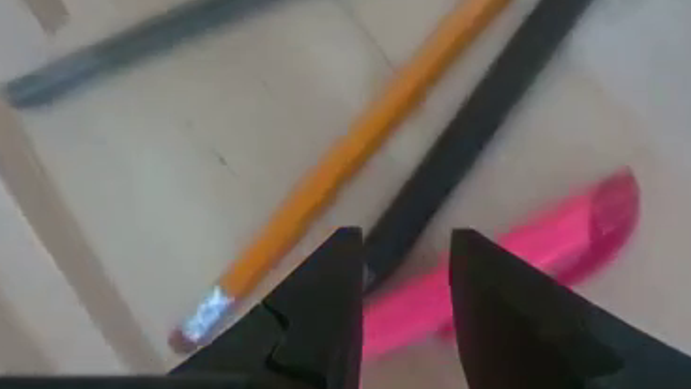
Q: distance between the orange pencil located at x=445, y=46 and the black pen located at x=532, y=51? ~0.7 inches
So how far is pixel x=151, y=267 from pixel x=273, y=267? 1.3 inches
How far does the camera sit from the pink highlighter located at x=551, y=239? About 5.0 inches.
What's the depth of the black pen located at x=532, y=51 in this frame? Around 5.2 inches.
Between the pink highlighter located at x=551, y=239 and pixel x=211, y=235, how far is it? About 3.1 inches apart.
